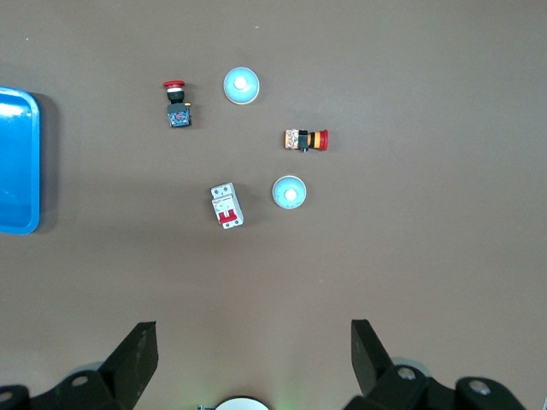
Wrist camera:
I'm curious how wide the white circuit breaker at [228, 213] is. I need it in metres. 0.043 metres
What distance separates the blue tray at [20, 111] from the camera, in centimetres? 59.9 centimetres
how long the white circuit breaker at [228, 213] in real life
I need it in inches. 3.0 inches
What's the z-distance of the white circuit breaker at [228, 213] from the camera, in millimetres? 577 millimetres
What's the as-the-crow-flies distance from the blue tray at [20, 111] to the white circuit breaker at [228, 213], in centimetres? 42.8 centimetres
